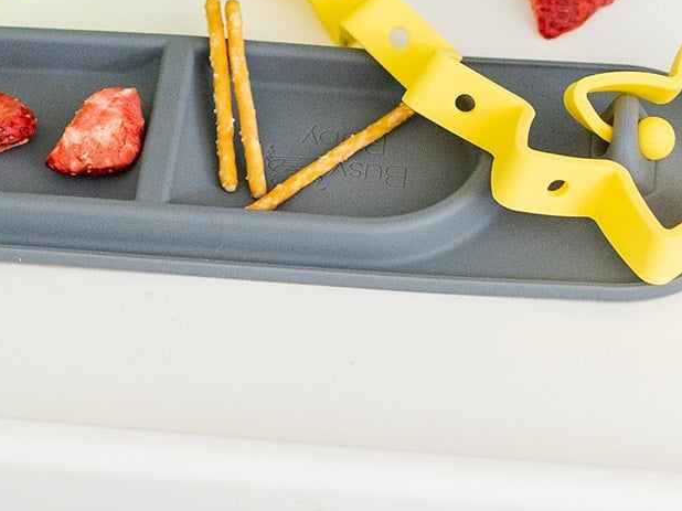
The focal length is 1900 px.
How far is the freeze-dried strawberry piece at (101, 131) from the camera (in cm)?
57.0
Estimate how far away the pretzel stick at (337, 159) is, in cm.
56.6
